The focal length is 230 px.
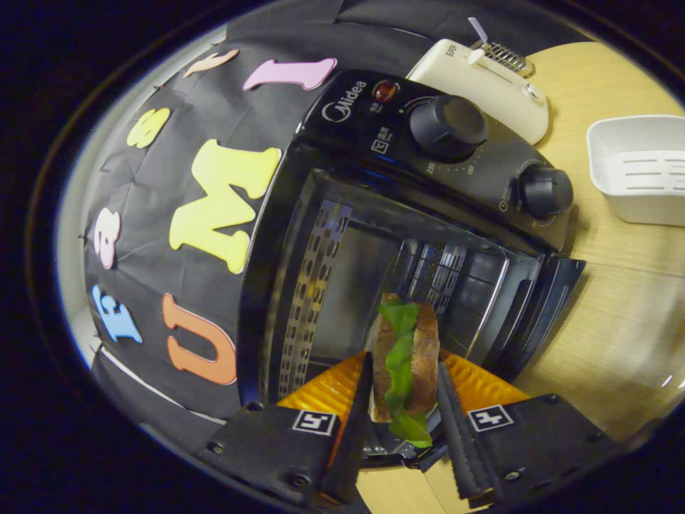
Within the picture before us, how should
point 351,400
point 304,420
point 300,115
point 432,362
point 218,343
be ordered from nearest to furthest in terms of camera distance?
point 304,420 < point 351,400 < point 432,362 < point 300,115 < point 218,343

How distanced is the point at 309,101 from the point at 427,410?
2.283 feet

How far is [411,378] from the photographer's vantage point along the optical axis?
0.099 meters

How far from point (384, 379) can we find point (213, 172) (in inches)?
26.19

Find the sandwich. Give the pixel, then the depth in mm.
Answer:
(404, 349), 111 mm

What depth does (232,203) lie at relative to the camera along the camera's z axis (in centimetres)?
53.9

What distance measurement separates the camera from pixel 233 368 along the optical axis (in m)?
0.596

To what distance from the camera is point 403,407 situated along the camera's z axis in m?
0.092

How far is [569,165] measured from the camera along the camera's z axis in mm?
119

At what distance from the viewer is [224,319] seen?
57.3 centimetres

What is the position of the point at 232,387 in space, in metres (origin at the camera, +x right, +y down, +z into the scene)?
(-0.415, 0.492, 0.605)

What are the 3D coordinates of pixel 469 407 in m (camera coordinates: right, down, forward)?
(0.046, 0.070, 0.062)

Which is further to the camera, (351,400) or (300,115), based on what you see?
(300,115)

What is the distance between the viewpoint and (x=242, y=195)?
0.538m

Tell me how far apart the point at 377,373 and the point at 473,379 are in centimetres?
5.1

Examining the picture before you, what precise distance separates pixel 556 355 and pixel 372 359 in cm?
14.6

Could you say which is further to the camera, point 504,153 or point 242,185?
point 242,185

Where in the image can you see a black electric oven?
[387, 235]

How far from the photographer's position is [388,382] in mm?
103
